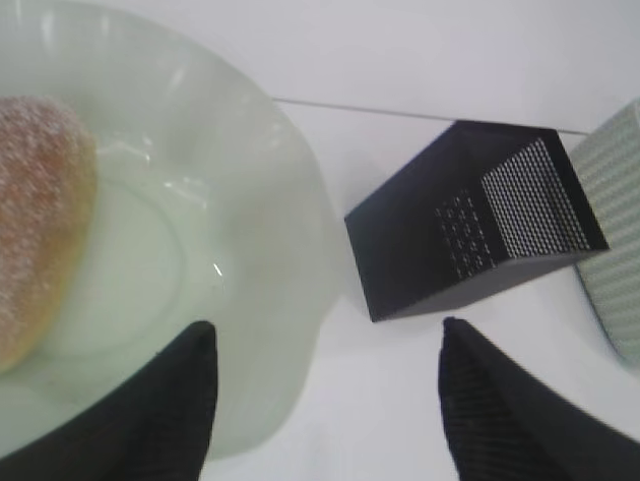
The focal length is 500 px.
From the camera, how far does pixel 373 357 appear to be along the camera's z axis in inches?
11.29

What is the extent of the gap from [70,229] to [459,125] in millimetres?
176

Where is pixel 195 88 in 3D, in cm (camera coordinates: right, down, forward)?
(-6.2, -7.6, 24.8)

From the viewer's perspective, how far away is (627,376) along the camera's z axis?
0.38 m

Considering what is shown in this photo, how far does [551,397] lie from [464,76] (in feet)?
1.34

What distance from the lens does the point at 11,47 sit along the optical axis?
21.5 cm

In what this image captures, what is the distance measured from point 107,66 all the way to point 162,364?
0.626ft

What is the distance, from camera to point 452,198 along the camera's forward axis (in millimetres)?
236

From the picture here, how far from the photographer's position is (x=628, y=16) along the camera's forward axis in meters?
0.70

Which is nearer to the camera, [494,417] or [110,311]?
[494,417]

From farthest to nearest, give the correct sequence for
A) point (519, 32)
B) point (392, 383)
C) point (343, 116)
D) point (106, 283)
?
point (519, 32) > point (343, 116) > point (392, 383) > point (106, 283)

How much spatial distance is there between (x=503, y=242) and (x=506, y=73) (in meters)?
0.33

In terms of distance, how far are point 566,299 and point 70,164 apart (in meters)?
0.35

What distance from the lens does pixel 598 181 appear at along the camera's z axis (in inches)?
14.84

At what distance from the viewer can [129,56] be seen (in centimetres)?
23.9

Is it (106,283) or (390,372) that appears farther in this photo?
(390,372)

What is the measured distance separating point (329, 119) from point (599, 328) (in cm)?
26.2

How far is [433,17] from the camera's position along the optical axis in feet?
1.51

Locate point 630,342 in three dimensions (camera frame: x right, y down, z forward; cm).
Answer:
(22.6, 7.4, 36.9)

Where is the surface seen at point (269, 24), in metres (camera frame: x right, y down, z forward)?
(-0.036, -0.155, 0.356)

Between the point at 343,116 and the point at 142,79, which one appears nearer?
the point at 142,79

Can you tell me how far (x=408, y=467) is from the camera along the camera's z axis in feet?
0.89

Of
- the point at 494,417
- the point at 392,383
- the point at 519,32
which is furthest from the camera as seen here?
the point at 519,32
